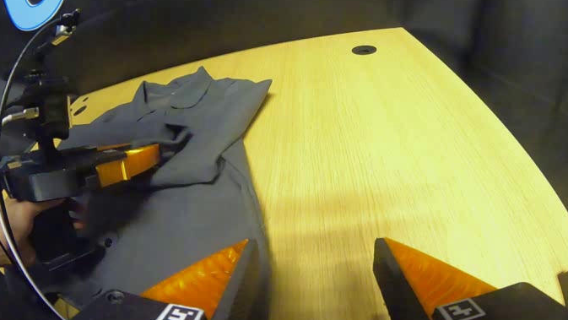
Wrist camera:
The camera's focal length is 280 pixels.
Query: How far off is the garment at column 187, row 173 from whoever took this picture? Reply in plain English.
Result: Its depth is about 32.8 centimetres.
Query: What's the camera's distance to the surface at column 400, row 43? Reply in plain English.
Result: The depth is 51.0 centimetres.
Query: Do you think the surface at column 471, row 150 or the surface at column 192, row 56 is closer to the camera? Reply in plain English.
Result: Going with the surface at column 471, row 150.
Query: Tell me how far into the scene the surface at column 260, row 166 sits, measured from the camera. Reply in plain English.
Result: Approximately 33.5 centimetres.
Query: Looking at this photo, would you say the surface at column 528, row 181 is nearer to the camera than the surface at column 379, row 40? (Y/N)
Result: Y
